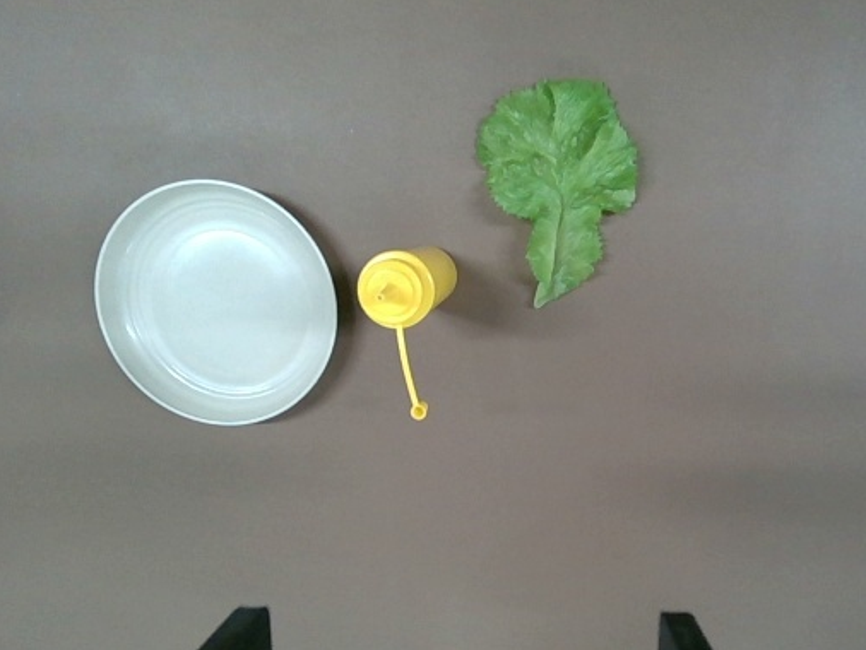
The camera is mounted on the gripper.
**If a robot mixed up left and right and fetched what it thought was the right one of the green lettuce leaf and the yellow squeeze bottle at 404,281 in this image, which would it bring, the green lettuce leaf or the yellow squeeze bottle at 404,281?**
the yellow squeeze bottle

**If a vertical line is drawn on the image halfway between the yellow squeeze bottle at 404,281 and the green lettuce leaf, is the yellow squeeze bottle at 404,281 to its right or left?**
left

